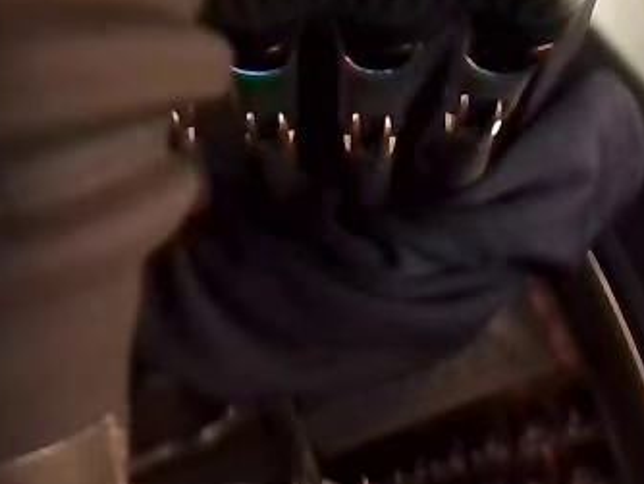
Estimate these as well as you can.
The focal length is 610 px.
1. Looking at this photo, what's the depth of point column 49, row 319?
6.2 centimeters
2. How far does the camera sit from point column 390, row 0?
8.3 centimeters
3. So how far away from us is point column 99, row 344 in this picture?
6.8 centimeters
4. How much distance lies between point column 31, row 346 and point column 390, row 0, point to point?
5.9 centimeters
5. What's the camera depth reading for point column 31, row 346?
6.2 centimeters
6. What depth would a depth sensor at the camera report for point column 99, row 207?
6.1 centimeters
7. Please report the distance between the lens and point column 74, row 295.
6.3 centimeters
